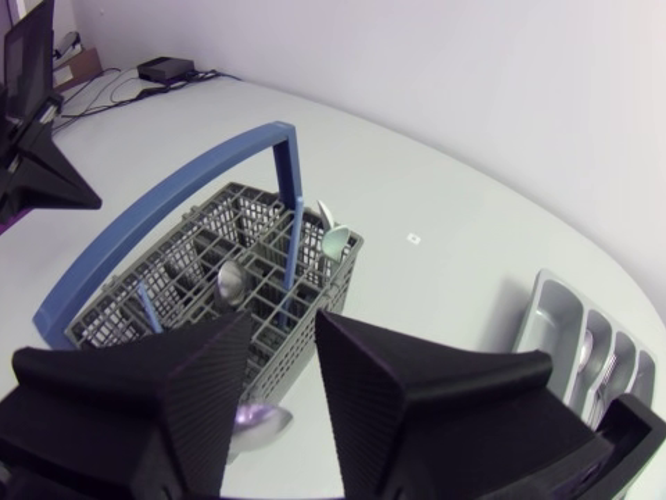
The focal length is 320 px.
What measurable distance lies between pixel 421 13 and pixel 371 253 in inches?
17.93

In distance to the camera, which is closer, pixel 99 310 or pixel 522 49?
pixel 99 310

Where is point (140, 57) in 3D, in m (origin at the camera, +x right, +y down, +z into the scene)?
(-0.884, -0.921, 1.087)

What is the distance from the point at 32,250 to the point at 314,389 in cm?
50.5

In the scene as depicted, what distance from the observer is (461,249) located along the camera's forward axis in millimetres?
432

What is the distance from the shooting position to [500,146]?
531mm

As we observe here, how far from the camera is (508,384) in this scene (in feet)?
0.138

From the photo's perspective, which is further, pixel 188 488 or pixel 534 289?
pixel 534 289

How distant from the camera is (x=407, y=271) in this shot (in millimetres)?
399

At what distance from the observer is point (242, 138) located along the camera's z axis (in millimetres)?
184

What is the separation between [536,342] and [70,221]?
73.7cm

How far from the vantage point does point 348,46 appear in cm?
58.2

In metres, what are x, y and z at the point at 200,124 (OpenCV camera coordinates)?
(-0.292, -0.284, 0.625)

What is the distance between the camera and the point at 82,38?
4.537 ft

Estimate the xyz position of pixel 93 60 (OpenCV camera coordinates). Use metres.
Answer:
(-1.545, -1.269, 1.355)

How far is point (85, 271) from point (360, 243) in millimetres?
204

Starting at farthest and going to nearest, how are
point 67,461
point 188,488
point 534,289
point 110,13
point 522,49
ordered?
point 110,13 > point 522,49 > point 534,289 > point 188,488 > point 67,461

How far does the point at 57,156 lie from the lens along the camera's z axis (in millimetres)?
161

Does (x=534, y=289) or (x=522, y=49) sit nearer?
(x=534, y=289)

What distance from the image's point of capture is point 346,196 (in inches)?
19.13

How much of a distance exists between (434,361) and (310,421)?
0.261 meters

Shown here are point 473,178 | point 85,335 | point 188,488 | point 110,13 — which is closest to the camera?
point 188,488

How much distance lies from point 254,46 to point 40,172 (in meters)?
0.763
